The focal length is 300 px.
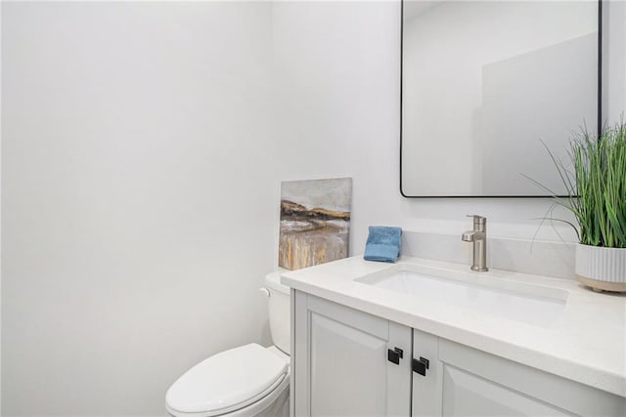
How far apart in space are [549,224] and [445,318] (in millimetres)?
578

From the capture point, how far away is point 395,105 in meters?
1.25

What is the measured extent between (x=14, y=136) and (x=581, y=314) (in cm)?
176

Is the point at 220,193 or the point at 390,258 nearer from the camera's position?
the point at 390,258

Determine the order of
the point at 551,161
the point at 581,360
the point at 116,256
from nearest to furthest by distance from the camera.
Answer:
the point at 581,360, the point at 551,161, the point at 116,256

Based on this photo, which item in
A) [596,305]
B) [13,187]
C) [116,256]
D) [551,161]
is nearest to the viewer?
[596,305]

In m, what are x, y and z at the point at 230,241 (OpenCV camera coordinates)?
(-0.45, 0.18, 1.64)

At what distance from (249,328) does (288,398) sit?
497mm

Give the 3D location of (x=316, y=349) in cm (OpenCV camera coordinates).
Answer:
(1, 41, 87)

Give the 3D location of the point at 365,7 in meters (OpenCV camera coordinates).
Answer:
(0.24, -0.91, 1.36)

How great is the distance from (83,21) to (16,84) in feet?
1.17

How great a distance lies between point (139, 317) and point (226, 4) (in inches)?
64.1

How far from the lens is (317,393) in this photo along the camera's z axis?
87cm

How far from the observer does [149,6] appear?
4.45ft

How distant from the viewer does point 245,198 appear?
67.3 inches

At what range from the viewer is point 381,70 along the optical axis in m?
1.30

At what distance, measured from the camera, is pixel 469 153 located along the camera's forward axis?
1.07 metres

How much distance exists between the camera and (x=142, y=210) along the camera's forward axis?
136cm

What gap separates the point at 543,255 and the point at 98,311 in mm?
1662

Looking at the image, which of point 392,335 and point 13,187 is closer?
point 392,335

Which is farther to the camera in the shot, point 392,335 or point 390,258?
point 390,258

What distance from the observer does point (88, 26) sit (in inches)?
47.8

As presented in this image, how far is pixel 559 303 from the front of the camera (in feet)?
2.51
